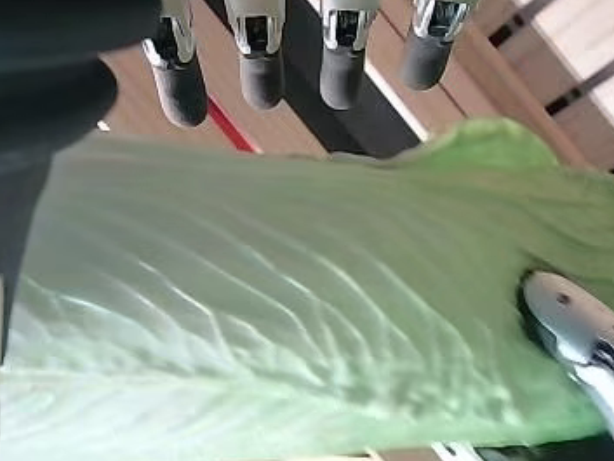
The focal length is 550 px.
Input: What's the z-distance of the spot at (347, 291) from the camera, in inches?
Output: Depth: 5.7 in.
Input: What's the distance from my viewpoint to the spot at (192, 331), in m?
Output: It's roughly 0.130 m from the lens.
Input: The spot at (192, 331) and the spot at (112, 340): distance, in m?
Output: The distance is about 0.018 m.
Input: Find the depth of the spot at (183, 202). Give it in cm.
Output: I'd say 12.9 cm.
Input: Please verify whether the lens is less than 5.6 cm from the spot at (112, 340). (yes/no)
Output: No.
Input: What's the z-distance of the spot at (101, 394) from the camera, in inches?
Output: Maybe 5.4 in.
